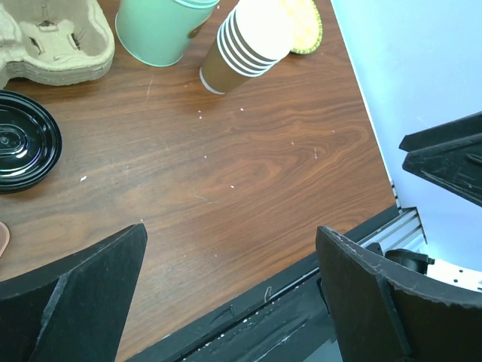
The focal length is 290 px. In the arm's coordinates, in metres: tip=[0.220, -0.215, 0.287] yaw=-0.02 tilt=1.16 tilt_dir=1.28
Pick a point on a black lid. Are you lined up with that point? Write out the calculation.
Black lid: at (31, 139)
Going straight down, the gripper lands at: (126, 246)
Error right in the image ≈ -0.112 m
Error up in the image ≈ 0.103 m
Image right, in the arm's axes = (cos(yaw), sin(yaw)) = (cos(-0.02), sin(-0.02)) = (1.000, -0.020)
Image up, in the arm's axes = (-sin(yaw), cos(yaw)) = (0.020, 1.000)
Move = error right * image right + error up * image up = -0.112 * (1.000, -0.020) + 0.103 * (0.020, 1.000) = (-0.110, 0.105) m
Goal = tip + move = (0.220, -0.215) + (-0.110, 0.105) = (0.110, -0.110) m
Length of the move = sqrt((-0.110)^2 + 0.105^2) = 0.152 m
Lined up (within 0.02 m)? 0.152 >= 0.02, so no
